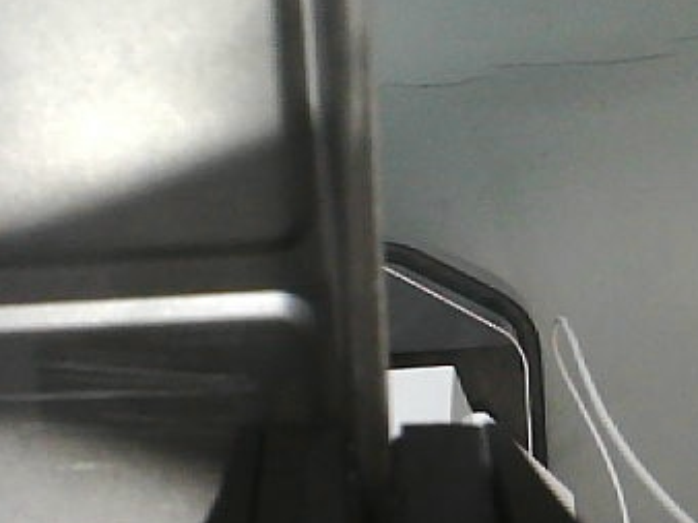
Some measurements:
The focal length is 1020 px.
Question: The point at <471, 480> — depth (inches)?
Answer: 4.2 in

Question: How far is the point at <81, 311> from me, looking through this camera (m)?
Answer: 0.137 m

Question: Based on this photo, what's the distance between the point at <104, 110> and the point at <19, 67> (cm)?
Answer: 1.1 cm

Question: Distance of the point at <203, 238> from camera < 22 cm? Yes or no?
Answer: Yes

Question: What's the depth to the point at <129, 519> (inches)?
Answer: 6.0 in

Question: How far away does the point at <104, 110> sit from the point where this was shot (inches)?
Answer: 5.1 in

